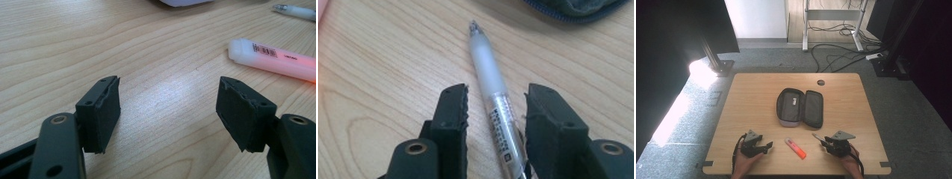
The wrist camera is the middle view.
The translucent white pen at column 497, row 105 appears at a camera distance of 11.5 cm.
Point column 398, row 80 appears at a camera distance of 13.7 cm.
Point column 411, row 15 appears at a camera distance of 16.6 cm.
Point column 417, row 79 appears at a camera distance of 13.7 cm.
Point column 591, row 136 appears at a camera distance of 11.2 cm.
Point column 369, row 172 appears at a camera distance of 11.1 cm.
